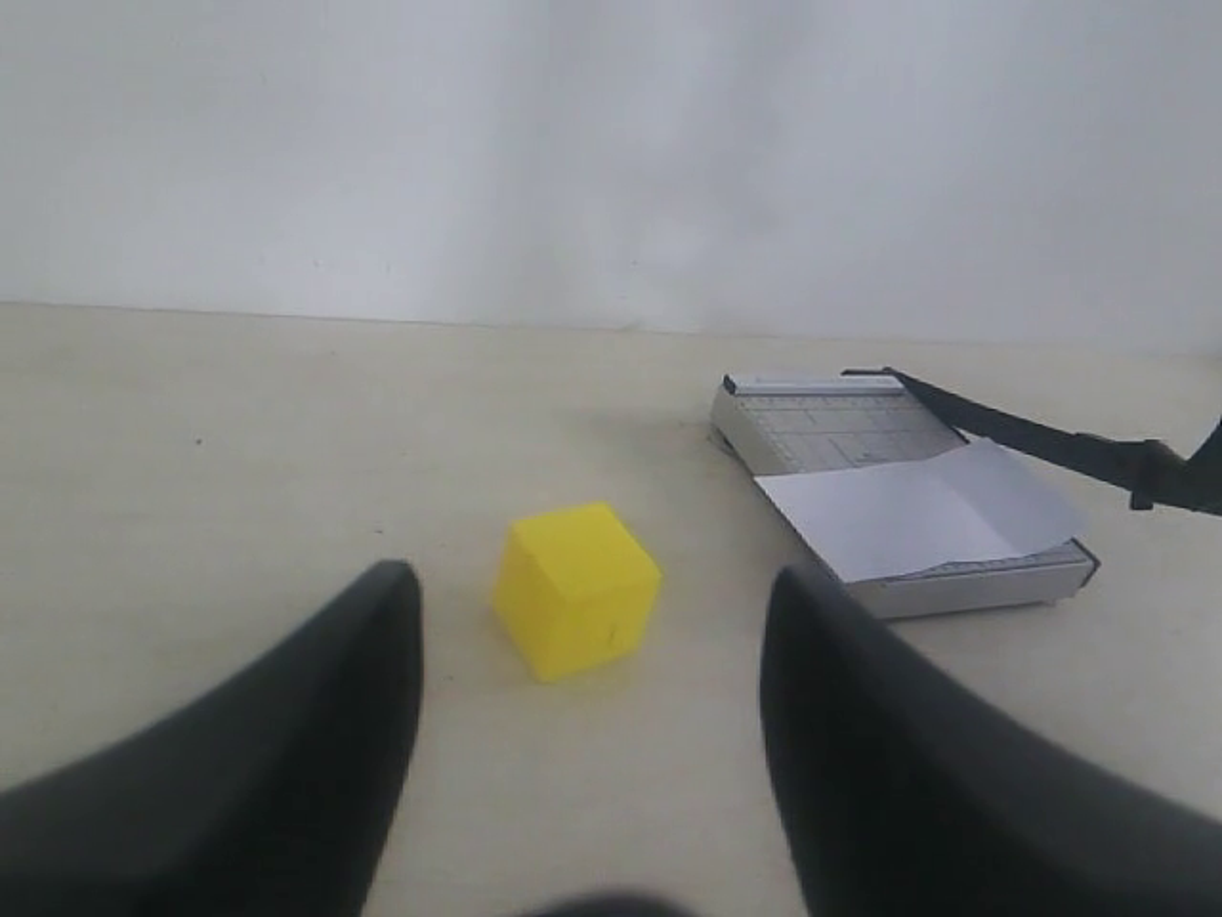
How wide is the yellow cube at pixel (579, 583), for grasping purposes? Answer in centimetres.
Around 9.1cm

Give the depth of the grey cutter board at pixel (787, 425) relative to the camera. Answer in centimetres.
Around 68.2cm

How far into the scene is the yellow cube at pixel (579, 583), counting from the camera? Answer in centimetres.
Around 45.8cm

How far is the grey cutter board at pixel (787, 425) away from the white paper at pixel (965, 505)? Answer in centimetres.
Around 13.3cm

